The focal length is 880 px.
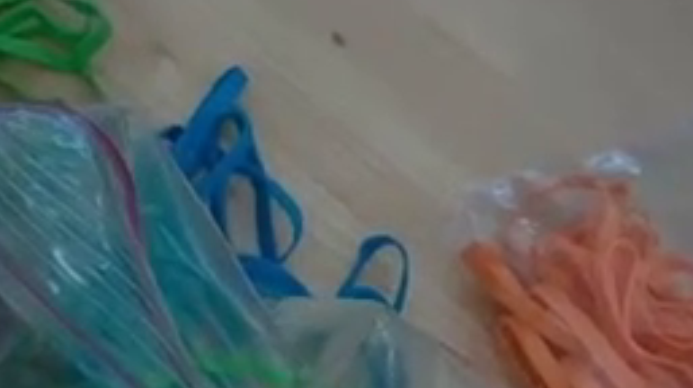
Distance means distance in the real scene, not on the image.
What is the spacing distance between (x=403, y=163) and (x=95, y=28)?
122mm

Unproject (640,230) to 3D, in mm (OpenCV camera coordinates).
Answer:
(97, 14, 318)

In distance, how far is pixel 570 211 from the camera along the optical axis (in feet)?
1.051

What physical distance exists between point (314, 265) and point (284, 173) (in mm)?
36

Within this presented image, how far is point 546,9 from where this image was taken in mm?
376

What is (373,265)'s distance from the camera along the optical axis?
0.303 meters

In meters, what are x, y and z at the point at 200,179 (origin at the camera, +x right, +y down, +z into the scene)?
(-0.049, -0.005, 0.293)

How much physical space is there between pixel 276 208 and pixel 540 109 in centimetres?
11.3

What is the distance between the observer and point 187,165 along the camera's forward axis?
29.3 centimetres

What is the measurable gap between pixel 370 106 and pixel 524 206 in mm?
66

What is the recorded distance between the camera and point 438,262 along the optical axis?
1.021ft

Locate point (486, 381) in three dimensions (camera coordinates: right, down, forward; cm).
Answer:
(4.5, 6.2, 29.4)

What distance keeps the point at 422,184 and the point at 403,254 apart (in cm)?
3.1

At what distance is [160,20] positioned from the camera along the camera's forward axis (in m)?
0.332

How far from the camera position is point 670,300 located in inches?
11.92

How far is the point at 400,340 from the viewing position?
289mm

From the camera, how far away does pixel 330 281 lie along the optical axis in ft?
0.974
